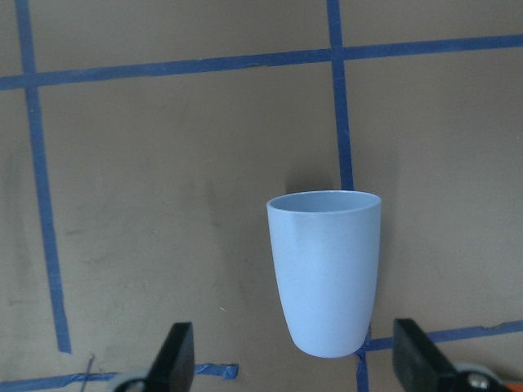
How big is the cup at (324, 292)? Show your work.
Real size ≈ 12.1 cm
Endpoints: (324, 191), (324, 357)
Size in the image = 357 − 191 = 166 px
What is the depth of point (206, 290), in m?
0.305
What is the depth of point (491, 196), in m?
0.309
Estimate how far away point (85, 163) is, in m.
0.292
